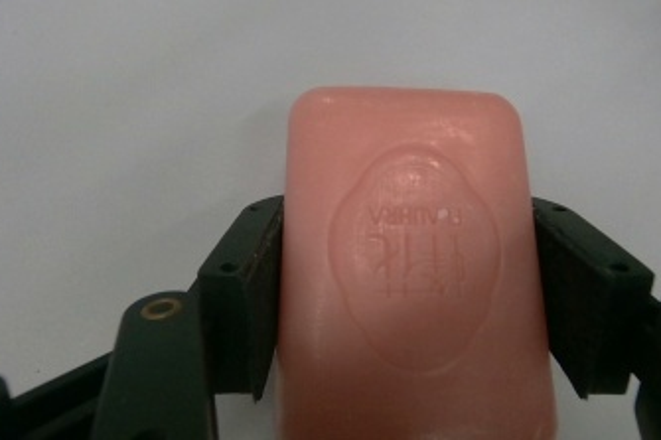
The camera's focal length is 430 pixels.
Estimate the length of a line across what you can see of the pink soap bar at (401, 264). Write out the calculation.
Physical size ≈ 4.5 cm
Edge pixels: (283, 264), (535, 264)
Size in the image = 535 − 283 = 252 px
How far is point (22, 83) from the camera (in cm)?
11.9
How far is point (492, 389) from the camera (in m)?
0.069
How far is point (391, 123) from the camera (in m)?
0.078
